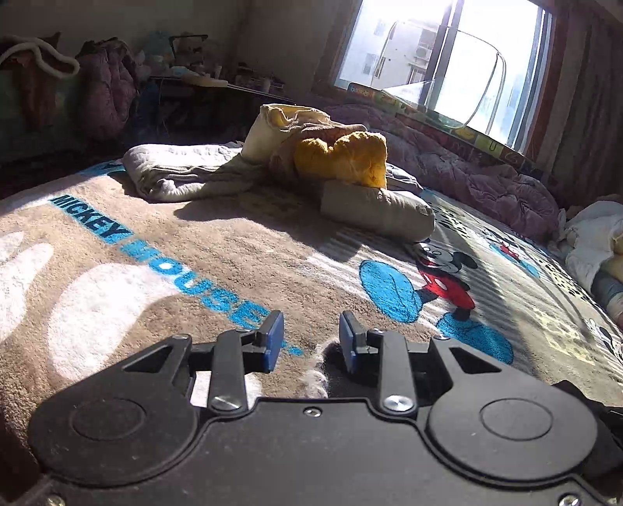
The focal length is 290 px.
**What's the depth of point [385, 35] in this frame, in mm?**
1434 millimeters

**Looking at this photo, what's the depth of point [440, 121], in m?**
1.469 meters

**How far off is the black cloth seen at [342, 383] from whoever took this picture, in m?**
0.183 meters

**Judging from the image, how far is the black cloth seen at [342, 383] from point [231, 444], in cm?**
15.0 centimeters

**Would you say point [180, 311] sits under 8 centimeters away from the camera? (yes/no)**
no

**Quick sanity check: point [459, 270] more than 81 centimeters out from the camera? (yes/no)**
no

